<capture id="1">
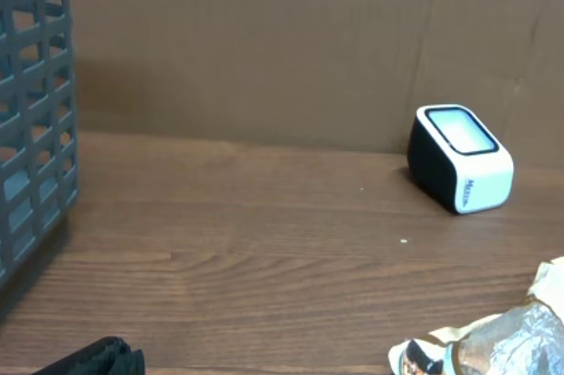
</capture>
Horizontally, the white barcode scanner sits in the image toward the right.
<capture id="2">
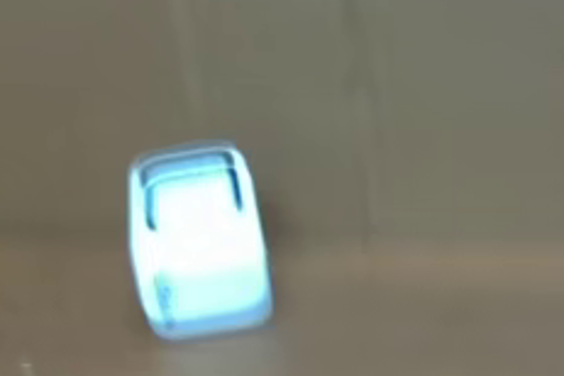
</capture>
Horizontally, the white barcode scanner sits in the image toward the left.
